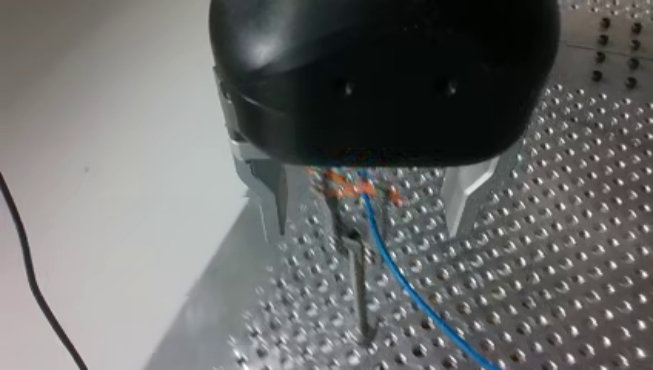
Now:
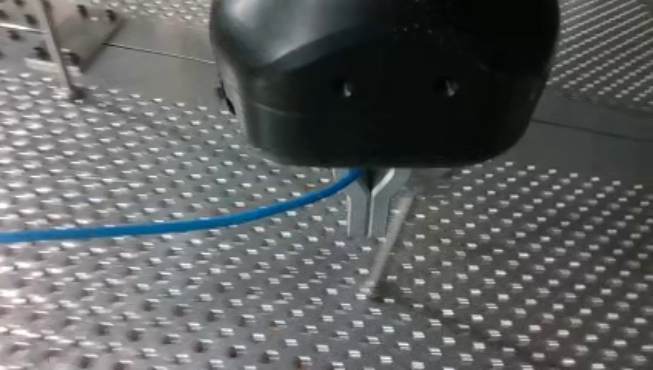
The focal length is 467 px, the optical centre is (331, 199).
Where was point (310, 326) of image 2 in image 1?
out of view
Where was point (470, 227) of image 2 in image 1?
out of view
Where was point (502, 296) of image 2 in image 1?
out of view
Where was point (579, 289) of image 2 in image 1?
out of view
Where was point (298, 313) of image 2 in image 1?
out of view
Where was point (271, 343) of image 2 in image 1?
out of view
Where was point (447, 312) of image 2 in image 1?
out of view
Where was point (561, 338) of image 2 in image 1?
out of view
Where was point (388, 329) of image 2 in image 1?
out of view
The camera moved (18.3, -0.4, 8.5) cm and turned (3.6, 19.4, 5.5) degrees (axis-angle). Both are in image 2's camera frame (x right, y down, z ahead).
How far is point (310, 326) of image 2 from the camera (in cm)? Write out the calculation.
In image 1: out of view, so can't triangulate
Estimated depth ≈ 29.8 cm
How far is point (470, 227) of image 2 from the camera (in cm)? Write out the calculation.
In image 1: out of view, so can't triangulate
Estimated depth ≈ 37.0 cm
